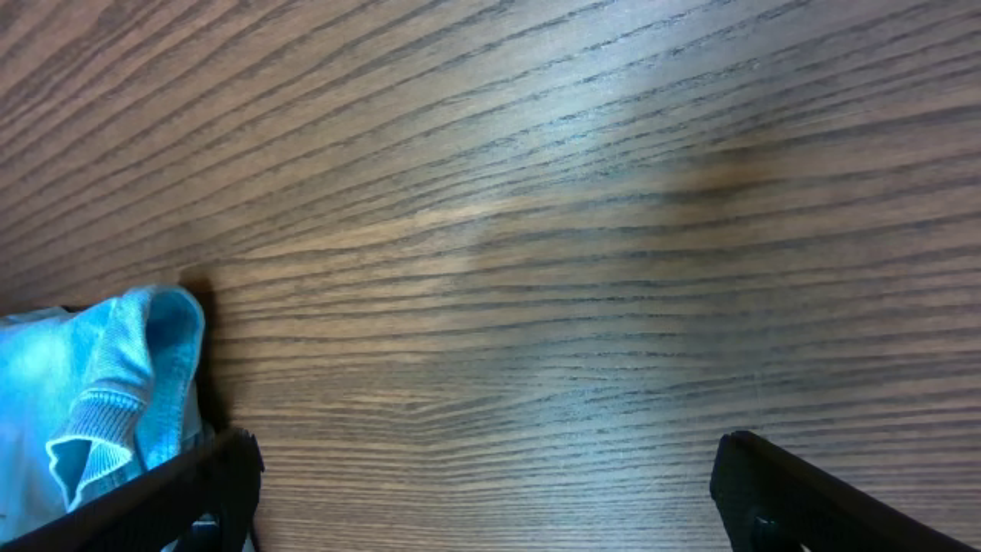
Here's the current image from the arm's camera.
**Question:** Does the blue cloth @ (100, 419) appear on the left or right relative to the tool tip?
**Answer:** left

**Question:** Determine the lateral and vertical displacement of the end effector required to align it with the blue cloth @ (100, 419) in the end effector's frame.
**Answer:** left 0.133 m and down 0.045 m

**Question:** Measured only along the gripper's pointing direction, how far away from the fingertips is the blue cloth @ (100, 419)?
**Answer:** about 0.061 m

